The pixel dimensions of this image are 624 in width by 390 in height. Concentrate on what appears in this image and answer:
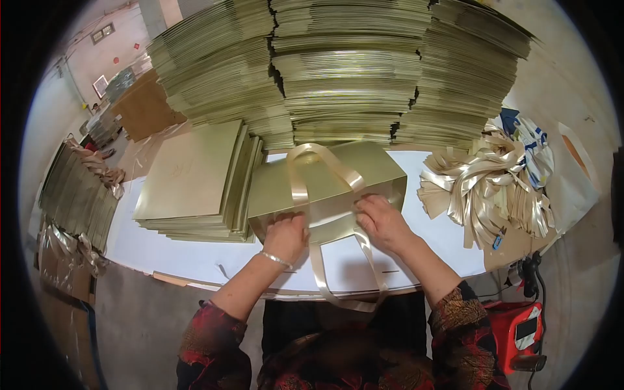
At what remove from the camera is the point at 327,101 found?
0.43 meters

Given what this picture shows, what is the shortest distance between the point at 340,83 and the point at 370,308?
51.1cm

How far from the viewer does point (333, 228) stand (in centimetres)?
45.9

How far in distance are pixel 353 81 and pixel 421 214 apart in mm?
363

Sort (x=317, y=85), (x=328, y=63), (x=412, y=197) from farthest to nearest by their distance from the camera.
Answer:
1. (x=412, y=197)
2. (x=317, y=85)
3. (x=328, y=63)

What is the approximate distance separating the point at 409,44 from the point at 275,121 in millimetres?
395

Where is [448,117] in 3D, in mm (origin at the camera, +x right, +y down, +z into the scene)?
(371, -235, 468)

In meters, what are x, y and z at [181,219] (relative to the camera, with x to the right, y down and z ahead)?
(-0.295, 0.048, 0.339)

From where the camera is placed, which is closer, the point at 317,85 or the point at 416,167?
the point at 317,85

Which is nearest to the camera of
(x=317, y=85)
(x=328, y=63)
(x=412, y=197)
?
(x=328, y=63)

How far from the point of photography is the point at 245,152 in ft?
1.67

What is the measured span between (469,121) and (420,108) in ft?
0.62

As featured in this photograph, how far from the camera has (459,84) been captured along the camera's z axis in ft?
1.17

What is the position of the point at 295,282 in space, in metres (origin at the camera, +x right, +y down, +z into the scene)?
(-0.058, 0.186, 0.402)

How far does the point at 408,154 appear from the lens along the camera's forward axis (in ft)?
1.78

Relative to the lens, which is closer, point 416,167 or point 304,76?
point 304,76

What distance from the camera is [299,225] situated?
38.0 cm

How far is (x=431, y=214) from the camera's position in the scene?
0.47 m

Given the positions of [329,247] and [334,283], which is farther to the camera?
[329,247]

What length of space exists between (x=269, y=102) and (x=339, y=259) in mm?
410

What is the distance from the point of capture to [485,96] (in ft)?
1.17

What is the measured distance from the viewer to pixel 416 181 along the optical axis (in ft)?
1.69

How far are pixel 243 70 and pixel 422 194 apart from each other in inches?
20.87
